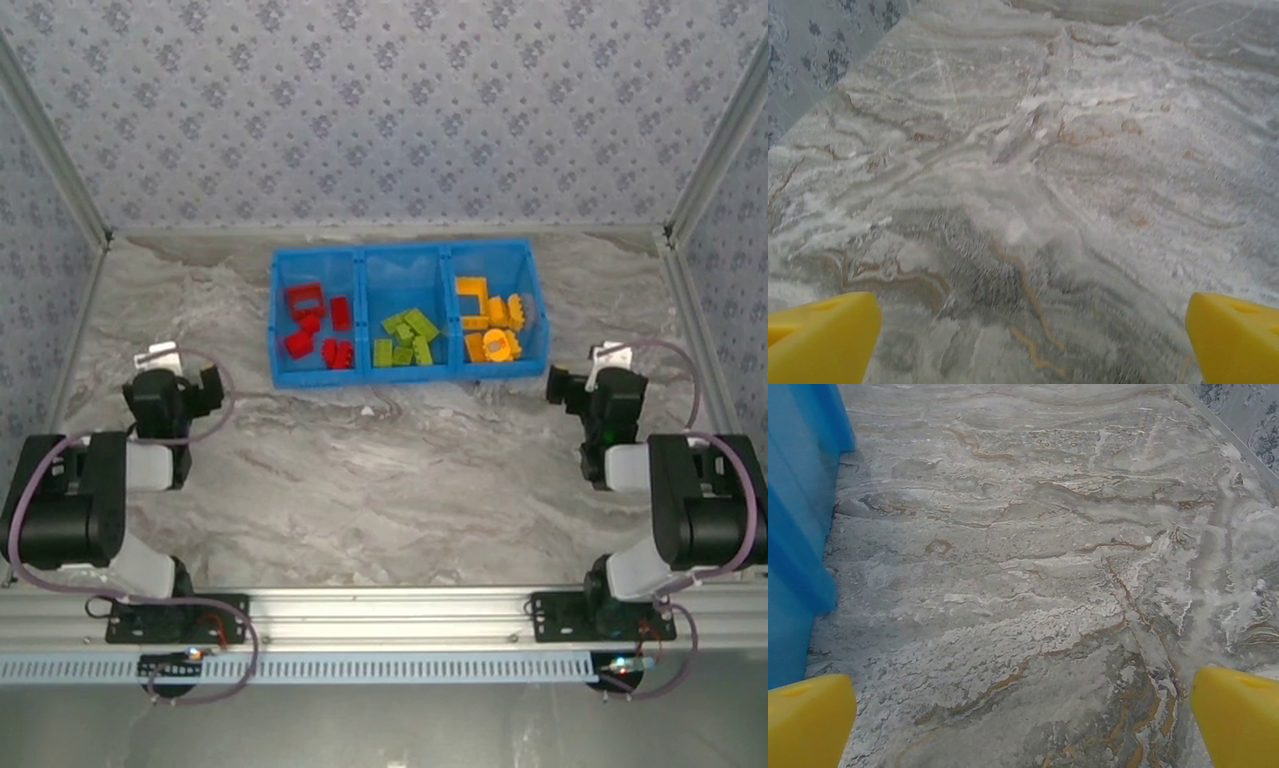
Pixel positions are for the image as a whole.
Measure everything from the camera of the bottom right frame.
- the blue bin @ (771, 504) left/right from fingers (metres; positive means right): -0.09
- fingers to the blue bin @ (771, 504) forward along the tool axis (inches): 2
